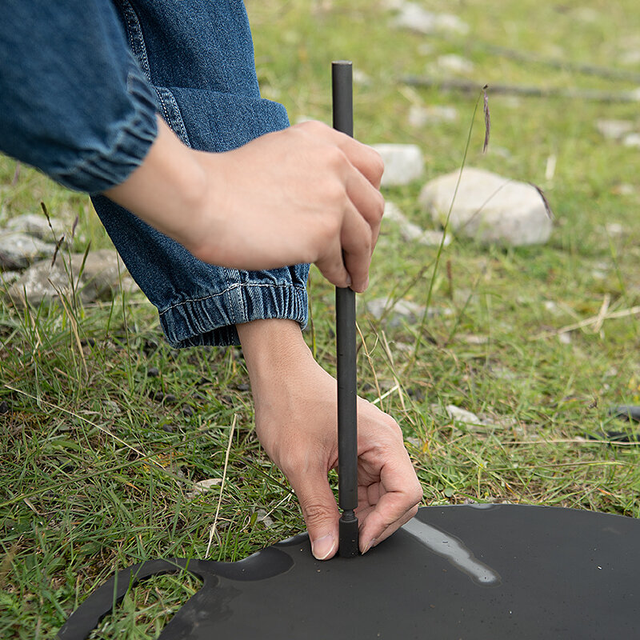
How far does the camera sit from the small stone located at [488, 207]? Use inches. Answer: 48.4
Report the depth value at the elastic cuff located at [232, 313]. Use inches. Answer: 29.2
What's the difference between how far the spot at pixel [564, 190] is and how far the spot at pixel [570, 429] is from the camera? Use inches. Answer: 19.1
the depth at the black metal rod? Use inches. Answer: 26.9
